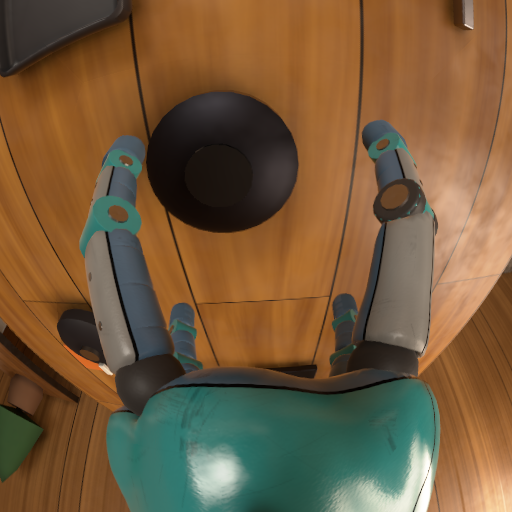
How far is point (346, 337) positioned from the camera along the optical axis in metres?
0.122

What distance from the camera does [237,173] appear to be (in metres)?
0.127

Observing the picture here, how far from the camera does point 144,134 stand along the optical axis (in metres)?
0.147

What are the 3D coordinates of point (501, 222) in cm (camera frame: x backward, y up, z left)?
(-19.5, 3.8, -28.0)

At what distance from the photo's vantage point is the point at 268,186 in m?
0.137

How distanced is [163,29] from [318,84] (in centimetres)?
10.1

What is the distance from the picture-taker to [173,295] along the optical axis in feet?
0.817

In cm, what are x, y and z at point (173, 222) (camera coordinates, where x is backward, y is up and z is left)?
(-19.4, 2.6, 6.5)

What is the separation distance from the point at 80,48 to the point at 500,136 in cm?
33.6

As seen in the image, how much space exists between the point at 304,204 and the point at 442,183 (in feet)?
0.410

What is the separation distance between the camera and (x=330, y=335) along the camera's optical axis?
1.006 feet

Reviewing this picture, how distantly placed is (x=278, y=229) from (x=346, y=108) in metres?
0.105

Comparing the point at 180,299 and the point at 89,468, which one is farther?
the point at 89,468

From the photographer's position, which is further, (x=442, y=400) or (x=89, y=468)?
(x=442, y=400)

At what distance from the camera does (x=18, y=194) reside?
0.162 m

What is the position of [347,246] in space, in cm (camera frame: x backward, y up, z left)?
(-21.4, 0.8, -8.0)

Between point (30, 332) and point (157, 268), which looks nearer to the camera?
point (157, 268)

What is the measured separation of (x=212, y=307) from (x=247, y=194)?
0.157 m

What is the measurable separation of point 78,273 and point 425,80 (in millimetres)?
353

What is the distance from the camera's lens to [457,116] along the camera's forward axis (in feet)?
0.436

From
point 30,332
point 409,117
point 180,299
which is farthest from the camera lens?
point 30,332

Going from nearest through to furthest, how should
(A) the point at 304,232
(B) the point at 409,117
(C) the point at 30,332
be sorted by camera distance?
(B) the point at 409,117, (A) the point at 304,232, (C) the point at 30,332

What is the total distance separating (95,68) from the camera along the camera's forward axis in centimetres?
11.2
